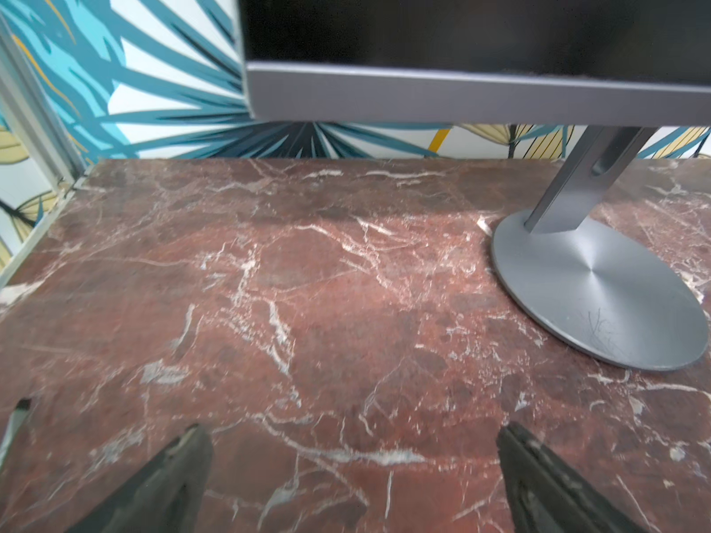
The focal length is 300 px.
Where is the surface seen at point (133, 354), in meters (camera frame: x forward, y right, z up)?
(0.220, -0.164, -0.061)

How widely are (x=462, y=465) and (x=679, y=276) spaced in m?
0.347

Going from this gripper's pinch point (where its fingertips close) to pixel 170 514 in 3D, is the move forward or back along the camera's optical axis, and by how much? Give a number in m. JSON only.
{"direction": "back", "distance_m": 0.017}

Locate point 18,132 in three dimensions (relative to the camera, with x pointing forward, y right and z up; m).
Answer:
(0.337, -0.385, 0.144)

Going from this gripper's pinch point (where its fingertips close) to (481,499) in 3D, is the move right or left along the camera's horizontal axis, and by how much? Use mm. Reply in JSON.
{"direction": "right", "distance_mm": 77}

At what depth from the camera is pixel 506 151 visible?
1.675 ft

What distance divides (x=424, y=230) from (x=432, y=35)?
258 mm

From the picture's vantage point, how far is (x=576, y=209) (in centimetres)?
32.4

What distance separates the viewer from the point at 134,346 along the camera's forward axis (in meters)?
0.224

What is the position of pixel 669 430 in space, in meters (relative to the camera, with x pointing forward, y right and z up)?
(0.222, 0.232, -0.113)

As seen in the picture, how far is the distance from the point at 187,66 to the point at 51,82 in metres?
0.152

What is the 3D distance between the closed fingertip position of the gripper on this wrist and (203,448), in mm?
46

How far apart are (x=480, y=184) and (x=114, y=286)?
17.37 inches

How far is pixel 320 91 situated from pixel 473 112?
0.198 feet

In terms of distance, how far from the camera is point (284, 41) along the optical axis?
89 millimetres

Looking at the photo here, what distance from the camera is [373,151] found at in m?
0.465

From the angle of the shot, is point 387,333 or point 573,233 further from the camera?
point 573,233

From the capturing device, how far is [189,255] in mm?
288

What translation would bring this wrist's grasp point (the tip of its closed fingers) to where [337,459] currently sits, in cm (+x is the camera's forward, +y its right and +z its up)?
(9.3, -1.1, -6.4)

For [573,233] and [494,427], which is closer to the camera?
[494,427]

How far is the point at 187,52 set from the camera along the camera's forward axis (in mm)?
344

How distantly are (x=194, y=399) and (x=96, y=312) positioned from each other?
0.117m

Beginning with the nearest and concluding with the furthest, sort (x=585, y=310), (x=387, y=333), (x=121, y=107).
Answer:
(x=387, y=333)
(x=585, y=310)
(x=121, y=107)

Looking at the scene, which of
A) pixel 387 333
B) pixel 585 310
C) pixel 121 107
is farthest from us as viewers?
pixel 121 107

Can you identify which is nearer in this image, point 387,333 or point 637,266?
point 387,333

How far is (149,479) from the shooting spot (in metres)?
0.069

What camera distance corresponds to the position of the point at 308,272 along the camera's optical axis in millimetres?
289
